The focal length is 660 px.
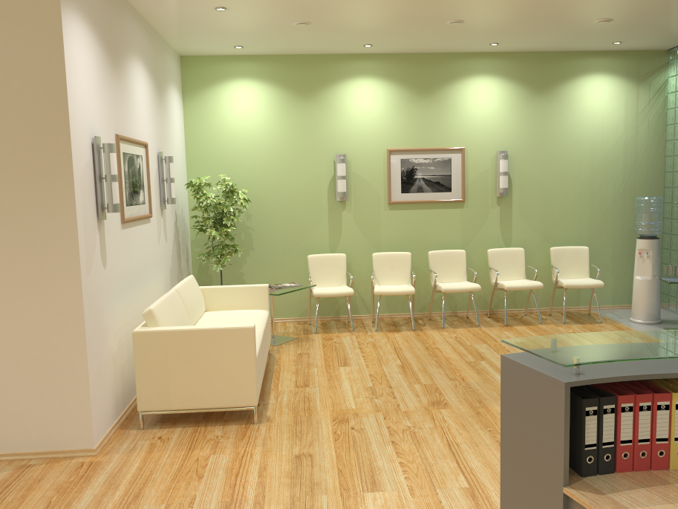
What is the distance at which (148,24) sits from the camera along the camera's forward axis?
644 cm

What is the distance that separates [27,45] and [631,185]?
7291mm

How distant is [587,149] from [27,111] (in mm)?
6754

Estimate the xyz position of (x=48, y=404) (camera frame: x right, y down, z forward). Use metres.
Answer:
(-1.90, 0.98, 4.33)

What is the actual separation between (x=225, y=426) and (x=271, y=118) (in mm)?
4508

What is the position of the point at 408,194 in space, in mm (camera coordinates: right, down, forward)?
(894, -770, 8434)

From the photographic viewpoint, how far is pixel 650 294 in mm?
7760

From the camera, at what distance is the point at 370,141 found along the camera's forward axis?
8.34 metres

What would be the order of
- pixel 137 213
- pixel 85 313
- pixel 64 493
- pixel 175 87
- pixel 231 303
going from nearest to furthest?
pixel 64 493, pixel 85 313, pixel 137 213, pixel 231 303, pixel 175 87

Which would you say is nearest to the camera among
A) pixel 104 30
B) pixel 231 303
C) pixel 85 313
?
pixel 85 313

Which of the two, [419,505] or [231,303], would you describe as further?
[231,303]

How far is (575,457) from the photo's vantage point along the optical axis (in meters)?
2.31

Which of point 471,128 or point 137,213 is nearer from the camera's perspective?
point 137,213

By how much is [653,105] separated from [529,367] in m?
7.37

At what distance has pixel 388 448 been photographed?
4348 mm

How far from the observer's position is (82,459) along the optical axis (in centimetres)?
433

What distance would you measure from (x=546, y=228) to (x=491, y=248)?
30.2 inches

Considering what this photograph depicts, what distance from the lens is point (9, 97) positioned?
13.5 ft

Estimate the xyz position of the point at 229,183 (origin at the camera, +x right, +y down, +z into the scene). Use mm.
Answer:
(-1279, -820, 7704)

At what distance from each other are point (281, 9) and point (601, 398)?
16.1ft

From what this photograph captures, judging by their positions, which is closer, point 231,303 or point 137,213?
point 137,213

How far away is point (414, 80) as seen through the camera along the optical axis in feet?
27.2

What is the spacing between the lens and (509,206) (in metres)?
8.52
